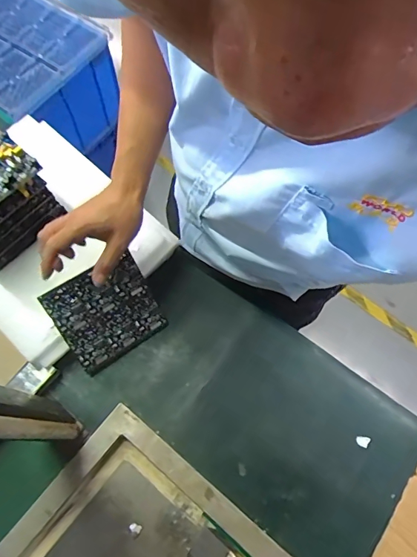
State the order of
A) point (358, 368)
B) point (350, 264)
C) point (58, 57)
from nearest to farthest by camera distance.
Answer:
point (350, 264) → point (58, 57) → point (358, 368)

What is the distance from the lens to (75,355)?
2.006ft

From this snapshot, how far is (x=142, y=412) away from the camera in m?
0.606

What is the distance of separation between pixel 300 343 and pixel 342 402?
102mm

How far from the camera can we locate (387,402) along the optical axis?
61.5 centimetres

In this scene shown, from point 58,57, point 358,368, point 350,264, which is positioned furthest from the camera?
point 358,368

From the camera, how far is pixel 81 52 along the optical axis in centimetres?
120.4

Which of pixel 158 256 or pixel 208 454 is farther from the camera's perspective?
pixel 158 256

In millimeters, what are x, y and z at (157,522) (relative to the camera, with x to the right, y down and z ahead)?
(-66, 319, 557)

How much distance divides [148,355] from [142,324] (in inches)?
1.86

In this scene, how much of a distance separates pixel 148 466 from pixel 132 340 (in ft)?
0.574

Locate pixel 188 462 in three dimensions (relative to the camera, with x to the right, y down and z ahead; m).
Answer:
(-0.027, 0.243, 0.564)

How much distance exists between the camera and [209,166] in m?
0.436

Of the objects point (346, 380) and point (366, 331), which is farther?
point (366, 331)

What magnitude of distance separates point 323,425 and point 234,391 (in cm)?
13.6

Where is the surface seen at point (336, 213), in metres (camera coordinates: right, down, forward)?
(0.094, -0.047, 0.312)

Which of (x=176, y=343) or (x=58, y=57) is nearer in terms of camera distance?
(x=176, y=343)

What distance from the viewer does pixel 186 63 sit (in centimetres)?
32.0

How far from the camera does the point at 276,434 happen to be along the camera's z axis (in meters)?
0.607

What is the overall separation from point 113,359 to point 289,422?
0.889ft

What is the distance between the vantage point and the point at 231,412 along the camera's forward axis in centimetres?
61.6

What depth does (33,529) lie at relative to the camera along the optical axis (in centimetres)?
53.9

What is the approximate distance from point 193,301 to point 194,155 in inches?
10.06
